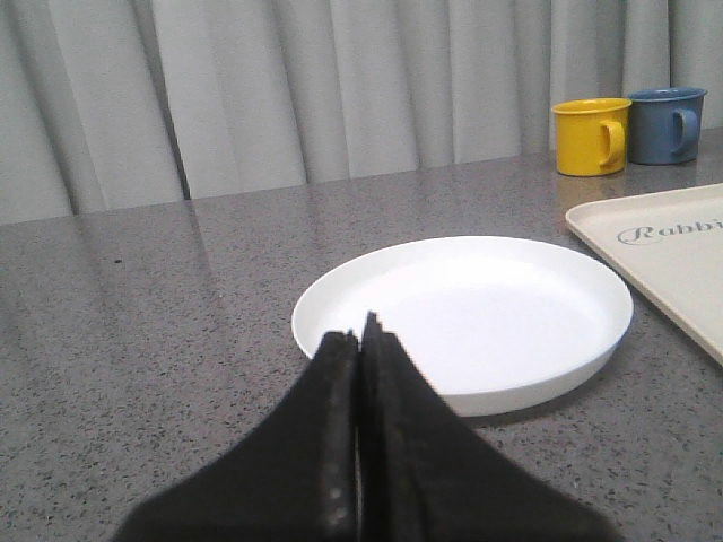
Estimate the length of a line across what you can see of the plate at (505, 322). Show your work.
Real size ≈ 17.3 cm
Edge pixels: (292, 325), (627, 325)
Size in pixels = 627 - 292 = 335 px
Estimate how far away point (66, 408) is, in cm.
30.1
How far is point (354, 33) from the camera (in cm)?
65.7
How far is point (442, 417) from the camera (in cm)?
8.4
